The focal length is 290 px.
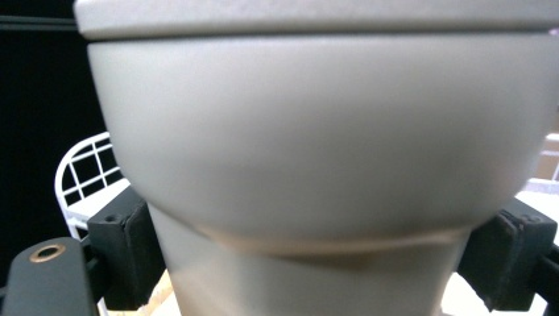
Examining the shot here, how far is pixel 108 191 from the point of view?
0.931 feet

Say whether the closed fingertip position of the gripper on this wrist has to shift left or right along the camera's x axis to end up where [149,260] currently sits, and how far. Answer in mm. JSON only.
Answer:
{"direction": "left", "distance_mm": 44}

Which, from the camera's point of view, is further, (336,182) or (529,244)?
(529,244)

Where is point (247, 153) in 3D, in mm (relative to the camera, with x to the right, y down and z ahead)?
(-5, -1, 43)

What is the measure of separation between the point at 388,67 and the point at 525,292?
0.240 ft

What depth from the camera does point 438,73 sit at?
39mm

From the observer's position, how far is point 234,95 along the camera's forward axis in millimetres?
40

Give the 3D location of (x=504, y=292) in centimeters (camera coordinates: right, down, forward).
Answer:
(5.5, 3.3, 7.0)

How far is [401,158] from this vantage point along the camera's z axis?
4.3 centimetres

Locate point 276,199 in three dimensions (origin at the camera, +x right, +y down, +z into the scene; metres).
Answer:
(0.000, 0.007, 0.046)

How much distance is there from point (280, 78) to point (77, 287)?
5.6 cm

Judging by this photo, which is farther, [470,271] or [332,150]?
[470,271]

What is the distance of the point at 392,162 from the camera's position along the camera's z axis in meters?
0.04

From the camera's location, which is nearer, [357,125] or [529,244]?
[357,125]

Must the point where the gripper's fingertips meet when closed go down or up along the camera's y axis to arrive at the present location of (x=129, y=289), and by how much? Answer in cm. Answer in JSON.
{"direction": "down", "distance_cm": 2.7}

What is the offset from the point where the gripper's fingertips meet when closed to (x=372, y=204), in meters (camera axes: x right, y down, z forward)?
(0.006, 0.001, -0.066)

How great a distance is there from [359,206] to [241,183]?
0.063ft

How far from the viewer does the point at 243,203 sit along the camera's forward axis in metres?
0.05

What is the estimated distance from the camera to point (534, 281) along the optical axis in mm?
69

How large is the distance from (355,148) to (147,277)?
2.63 inches

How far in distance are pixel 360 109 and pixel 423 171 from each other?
0.050 ft

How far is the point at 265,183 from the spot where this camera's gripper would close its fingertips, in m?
0.07

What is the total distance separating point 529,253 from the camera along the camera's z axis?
0.221 feet

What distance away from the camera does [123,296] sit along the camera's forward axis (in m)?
0.07
